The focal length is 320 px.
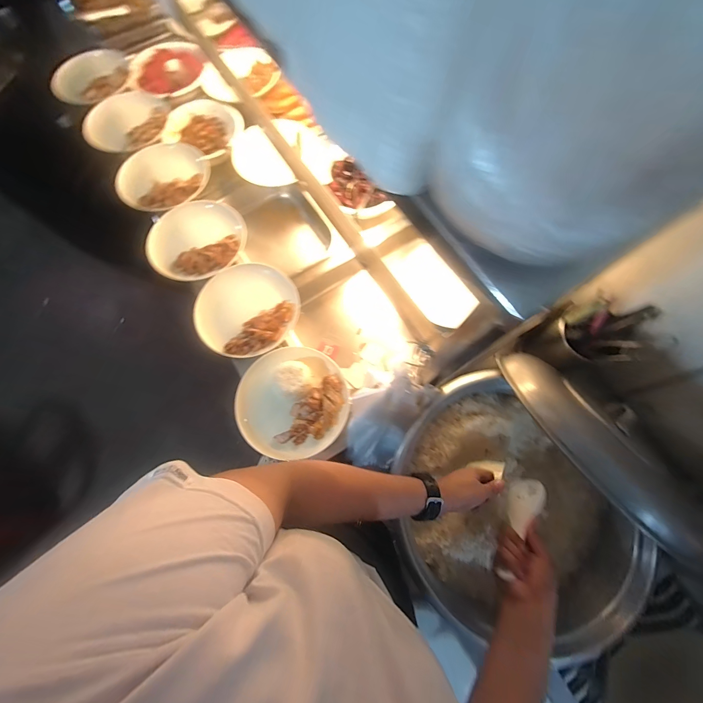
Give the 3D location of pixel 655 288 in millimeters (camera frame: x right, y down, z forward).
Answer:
(533, -112, 557)

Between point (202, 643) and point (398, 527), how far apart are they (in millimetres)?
408

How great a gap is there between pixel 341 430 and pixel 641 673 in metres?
0.597

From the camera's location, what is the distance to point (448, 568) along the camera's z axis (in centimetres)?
54.9

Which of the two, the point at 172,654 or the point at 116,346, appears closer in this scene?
the point at 172,654

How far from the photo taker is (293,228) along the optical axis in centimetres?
90.7

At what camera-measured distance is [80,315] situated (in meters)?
1.631

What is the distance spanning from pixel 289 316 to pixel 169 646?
23.32 inches

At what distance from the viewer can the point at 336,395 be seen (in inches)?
24.92

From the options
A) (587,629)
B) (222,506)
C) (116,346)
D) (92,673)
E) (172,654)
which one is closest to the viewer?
(92,673)

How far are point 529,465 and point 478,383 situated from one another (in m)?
0.205

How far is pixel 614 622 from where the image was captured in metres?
0.462

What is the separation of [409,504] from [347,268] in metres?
0.549

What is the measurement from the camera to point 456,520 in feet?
1.834

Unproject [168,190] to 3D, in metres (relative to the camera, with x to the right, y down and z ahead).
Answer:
(-0.464, -0.409, 0.787)

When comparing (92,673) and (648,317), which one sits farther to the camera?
(648,317)

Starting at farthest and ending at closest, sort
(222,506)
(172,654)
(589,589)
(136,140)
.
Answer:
(136,140) > (589,589) > (222,506) > (172,654)

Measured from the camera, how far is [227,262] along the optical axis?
0.744 meters

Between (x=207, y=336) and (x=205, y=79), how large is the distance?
0.814 m

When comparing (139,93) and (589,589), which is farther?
(139,93)

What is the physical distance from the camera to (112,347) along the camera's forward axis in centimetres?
164.9

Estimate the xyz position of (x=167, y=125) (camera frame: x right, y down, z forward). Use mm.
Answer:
(-519, -638, 872)

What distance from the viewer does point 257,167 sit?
84.9 cm
